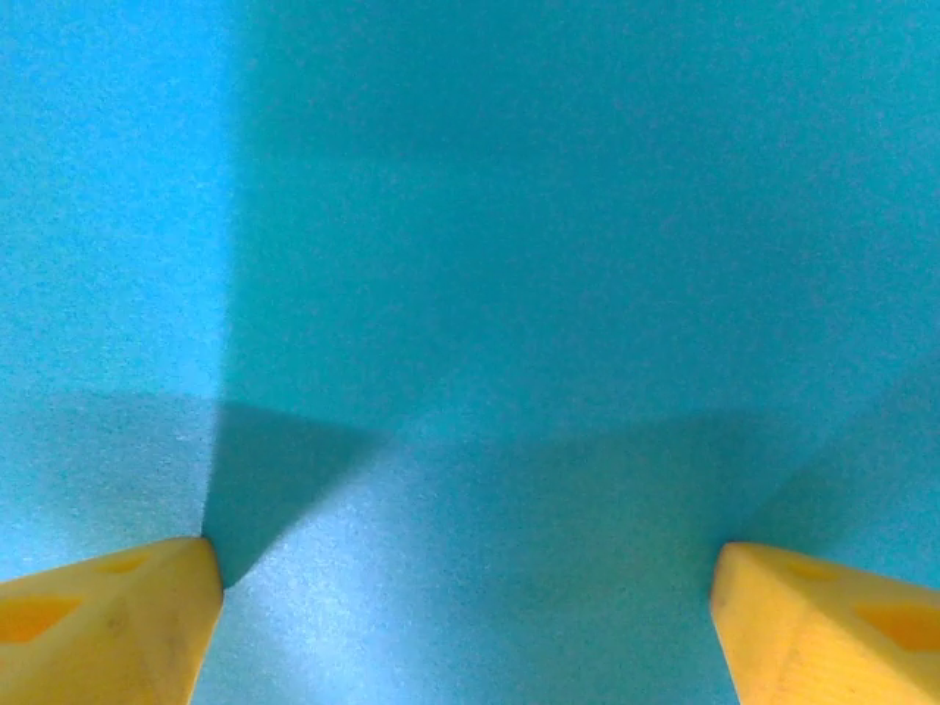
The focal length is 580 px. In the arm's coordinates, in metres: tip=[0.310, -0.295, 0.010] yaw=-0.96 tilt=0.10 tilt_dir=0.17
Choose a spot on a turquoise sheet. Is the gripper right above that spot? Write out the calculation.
Turquoise sheet: at (485, 265)
Where the gripper would land: (465, 568)
Gap right in the image ≈ 0.002 m
Gap up in the image ≈ 0.050 m
Image right, in the arm's axes = (cos(yaw), sin(yaw)) = (cos(-0.96), sin(-0.96)) = (0.574, -0.819)
Image up, in the arm's axes = (-sin(yaw), cos(yaw)) = (0.819, 0.574)
Move = gap right × image right + gap up × image up = 0.002 × (0.574, -0.819) + 0.050 × (0.819, 0.574) = (0.042, 0.027) m
Goal = tip + move = (0.310, -0.295) + (0.042, 0.027) = (0.352, -0.268) m
Distance to move = √(0.042² + 0.027²) = 0.050 m
Lined up (within 0.02 m)? 0.050 ≥ 0.02, so no
